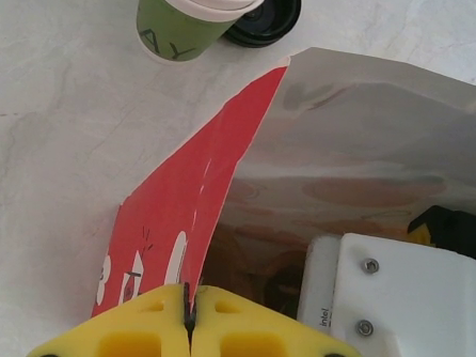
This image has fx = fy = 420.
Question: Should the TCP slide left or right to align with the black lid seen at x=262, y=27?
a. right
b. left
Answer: a

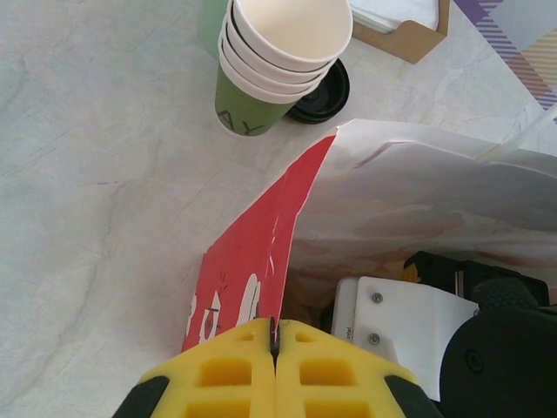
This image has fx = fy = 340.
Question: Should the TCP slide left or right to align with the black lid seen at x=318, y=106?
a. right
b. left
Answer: a

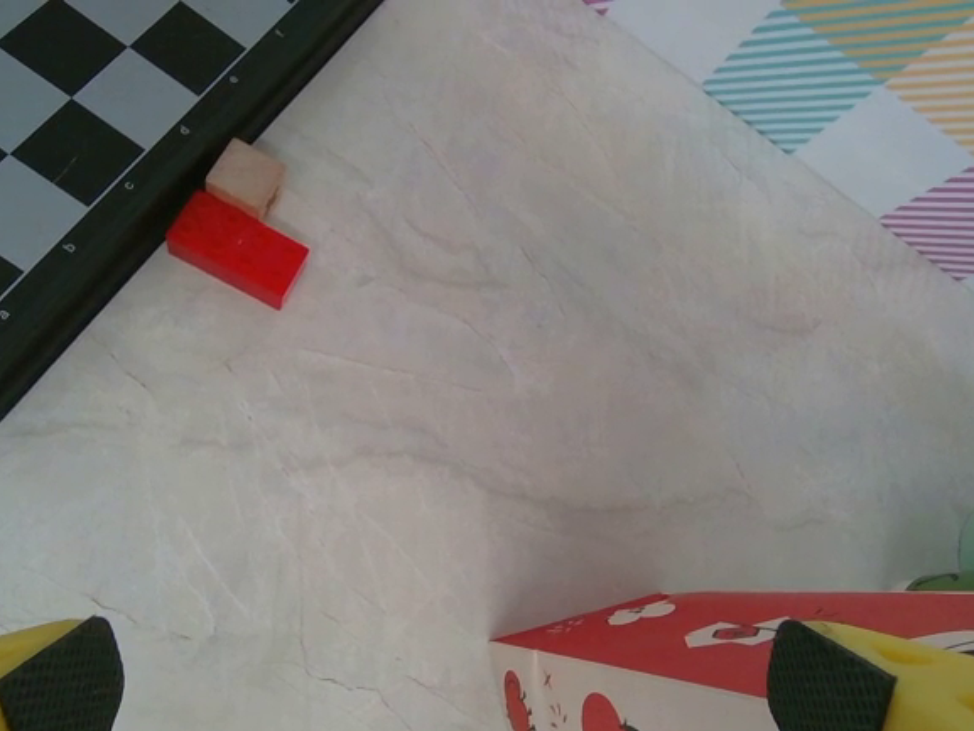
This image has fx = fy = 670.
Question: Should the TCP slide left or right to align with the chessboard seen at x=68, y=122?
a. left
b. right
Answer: a

